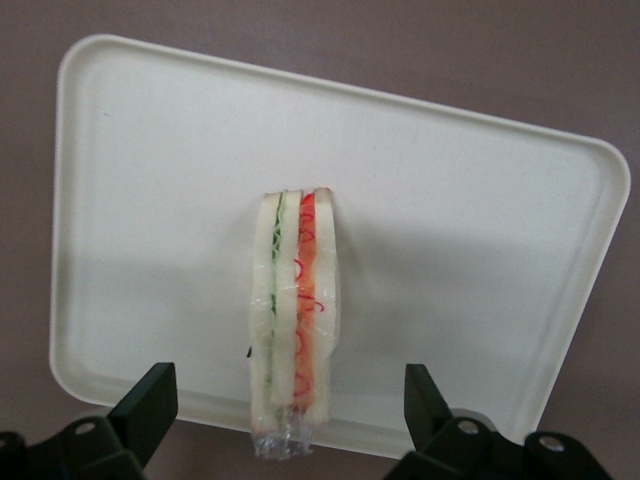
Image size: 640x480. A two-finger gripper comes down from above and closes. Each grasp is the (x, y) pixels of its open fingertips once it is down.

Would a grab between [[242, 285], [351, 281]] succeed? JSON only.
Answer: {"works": true}

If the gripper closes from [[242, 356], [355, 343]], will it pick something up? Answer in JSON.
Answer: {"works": true}

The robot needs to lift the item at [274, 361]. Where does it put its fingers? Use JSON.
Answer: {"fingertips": [[234, 318], [358, 316]]}

